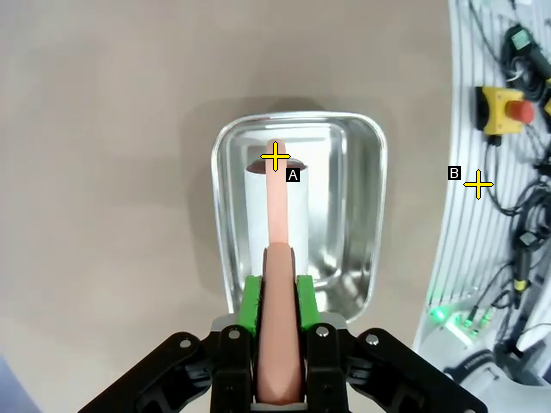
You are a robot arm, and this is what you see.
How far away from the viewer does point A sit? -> Point A appears at a camera distance of 15.8 cm.
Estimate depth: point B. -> Relative to the camera, point B sits at a depth of 49.5 cm.
